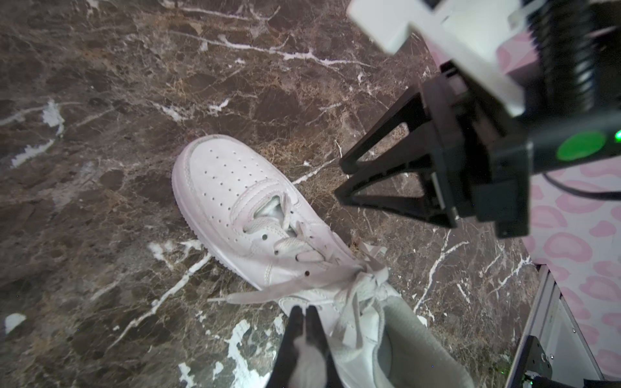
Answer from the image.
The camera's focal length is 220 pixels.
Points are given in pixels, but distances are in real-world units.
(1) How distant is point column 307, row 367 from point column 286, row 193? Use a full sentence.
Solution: The straight-line distance between point column 286, row 193 and point column 307, row 367 is 133 millimetres.
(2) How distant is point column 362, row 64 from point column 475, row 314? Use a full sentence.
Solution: The straight-line distance between point column 475, row 314 and point column 362, row 64 is 446 millimetres.
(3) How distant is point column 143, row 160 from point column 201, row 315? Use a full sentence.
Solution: The straight-line distance between point column 201, row 315 and point column 143, row 160 is 140 millimetres.
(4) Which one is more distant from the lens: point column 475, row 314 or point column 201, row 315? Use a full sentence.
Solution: Of the pair point column 475, row 314 and point column 201, row 315, the one farther out is point column 475, row 314.
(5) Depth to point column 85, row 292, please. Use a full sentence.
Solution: Relative to the camera, point column 85, row 292 sits at a depth of 160 millimetres.
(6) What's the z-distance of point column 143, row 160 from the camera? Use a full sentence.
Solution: The photo places point column 143, row 160 at a depth of 198 millimetres.
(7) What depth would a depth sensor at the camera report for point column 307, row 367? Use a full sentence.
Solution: By my estimate, point column 307, row 367 is 63 millimetres from the camera.
